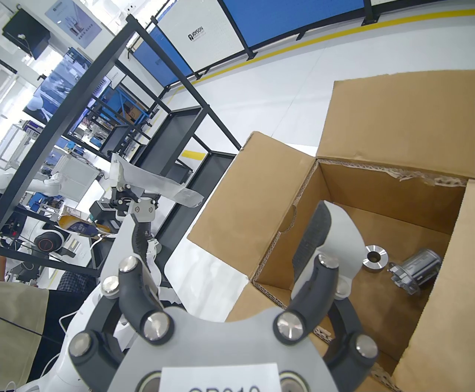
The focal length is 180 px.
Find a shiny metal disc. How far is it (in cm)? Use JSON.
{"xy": [376, 259], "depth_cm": 29.2}
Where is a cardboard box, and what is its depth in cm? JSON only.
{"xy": [395, 159], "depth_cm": 21.2}
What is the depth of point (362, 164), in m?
0.25
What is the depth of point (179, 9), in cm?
222.2
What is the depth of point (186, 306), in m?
0.52
